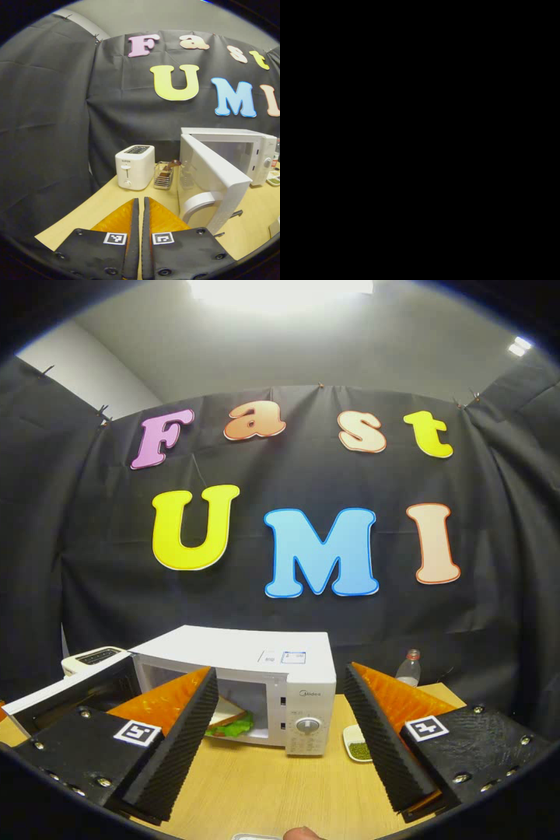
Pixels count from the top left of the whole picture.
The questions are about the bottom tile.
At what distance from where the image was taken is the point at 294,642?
54.9 cm

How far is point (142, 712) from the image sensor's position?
82 millimetres

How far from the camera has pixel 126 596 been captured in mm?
778

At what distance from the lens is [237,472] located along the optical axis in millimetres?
798

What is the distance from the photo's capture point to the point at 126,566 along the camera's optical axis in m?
0.79

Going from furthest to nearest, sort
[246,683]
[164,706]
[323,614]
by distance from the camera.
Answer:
[323,614]
[246,683]
[164,706]

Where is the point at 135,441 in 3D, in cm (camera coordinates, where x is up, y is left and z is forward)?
(59.9, 63.4, 84.9)

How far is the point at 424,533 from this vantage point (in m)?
0.72

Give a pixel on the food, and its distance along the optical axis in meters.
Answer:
(226, 716), 0.421 meters

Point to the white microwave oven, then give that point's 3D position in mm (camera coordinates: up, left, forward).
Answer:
[275, 685], at (-239, 7, 372)

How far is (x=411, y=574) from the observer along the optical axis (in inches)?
27.75

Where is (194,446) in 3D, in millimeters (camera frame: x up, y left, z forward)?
(493, 324, 824)

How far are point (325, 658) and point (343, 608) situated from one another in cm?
30.0

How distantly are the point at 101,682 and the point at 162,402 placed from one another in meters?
2.86

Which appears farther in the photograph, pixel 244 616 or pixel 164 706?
pixel 244 616

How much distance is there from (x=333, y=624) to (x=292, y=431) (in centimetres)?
77.1

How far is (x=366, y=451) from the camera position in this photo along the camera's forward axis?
773 millimetres

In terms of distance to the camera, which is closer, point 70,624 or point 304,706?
point 304,706

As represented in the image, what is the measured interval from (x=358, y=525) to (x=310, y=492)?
194 mm
